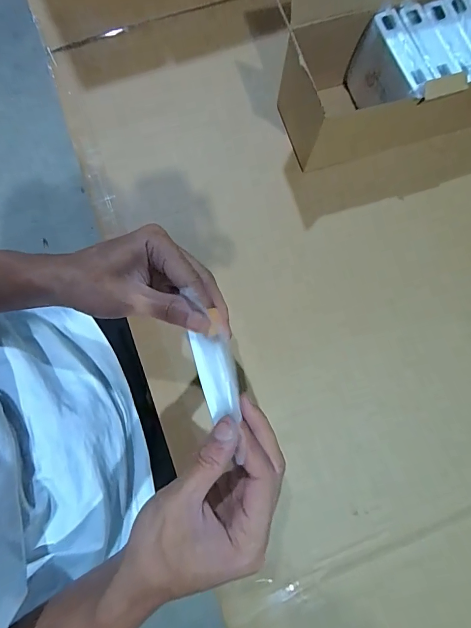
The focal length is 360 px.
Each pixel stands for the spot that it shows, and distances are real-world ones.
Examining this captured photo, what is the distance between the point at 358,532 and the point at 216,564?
6.80 inches

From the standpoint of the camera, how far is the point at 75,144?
0.370 m

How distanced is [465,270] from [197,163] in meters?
0.303

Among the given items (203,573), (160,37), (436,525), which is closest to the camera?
(203,573)

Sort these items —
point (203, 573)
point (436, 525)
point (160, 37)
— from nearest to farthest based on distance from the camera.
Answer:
point (203, 573) < point (436, 525) < point (160, 37)

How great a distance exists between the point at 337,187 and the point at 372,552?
0.350 metres

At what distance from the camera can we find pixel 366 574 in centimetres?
34.4

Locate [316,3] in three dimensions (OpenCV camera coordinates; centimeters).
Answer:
(7.5, -29.0, 30.2)

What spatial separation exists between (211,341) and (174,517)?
107mm

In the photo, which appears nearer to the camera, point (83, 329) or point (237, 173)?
point (237, 173)

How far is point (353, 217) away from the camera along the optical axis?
0.368m

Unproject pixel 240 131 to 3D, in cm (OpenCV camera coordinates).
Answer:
(0.6, -20.6, 37.8)

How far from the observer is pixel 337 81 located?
36.7 centimetres

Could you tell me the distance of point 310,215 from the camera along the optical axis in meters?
0.372

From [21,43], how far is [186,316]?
60.71 inches

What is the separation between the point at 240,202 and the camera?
0.370 metres

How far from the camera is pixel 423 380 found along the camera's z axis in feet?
1.181

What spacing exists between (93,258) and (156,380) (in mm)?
138

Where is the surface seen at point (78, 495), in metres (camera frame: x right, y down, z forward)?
(-0.146, 0.165, 0.361)

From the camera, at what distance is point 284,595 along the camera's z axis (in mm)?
336

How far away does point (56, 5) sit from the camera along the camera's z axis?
0.416m

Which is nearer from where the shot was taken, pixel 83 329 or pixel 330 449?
pixel 330 449
